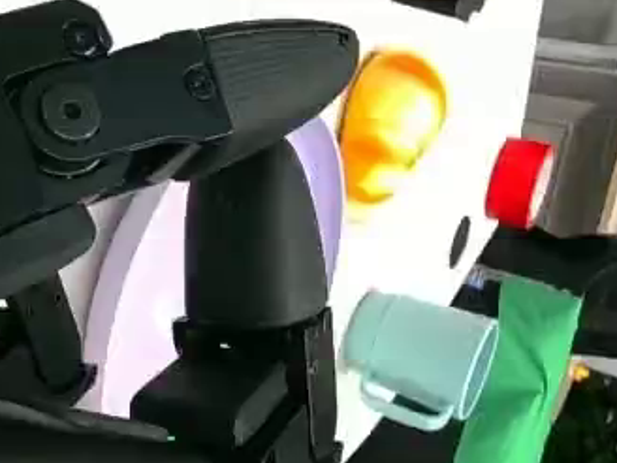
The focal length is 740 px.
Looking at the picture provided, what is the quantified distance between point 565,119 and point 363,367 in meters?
1.358

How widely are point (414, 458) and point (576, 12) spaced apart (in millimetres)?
1421

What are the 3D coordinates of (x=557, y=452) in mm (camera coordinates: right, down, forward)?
(1331, 1193, 4008)

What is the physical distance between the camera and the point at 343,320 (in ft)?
1.790

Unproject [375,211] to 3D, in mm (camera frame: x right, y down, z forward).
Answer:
(46, -13, 533)

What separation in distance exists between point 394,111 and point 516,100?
1.379ft

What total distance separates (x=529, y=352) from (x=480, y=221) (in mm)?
345

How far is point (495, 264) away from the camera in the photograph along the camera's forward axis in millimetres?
1472

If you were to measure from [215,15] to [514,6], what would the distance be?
46.6 cm

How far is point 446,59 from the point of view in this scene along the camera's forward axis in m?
0.577

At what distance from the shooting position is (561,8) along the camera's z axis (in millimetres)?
2018

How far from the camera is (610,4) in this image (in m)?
1.966

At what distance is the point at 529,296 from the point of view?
1153 mm

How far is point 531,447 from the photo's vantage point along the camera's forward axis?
112.2 centimetres

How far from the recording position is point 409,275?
2.170 feet

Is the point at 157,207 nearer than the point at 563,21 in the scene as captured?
Yes

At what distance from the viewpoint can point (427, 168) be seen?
2.017 ft

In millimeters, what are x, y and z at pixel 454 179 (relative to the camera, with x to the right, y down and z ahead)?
(130, -45, 696)

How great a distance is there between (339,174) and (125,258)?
0.547 ft
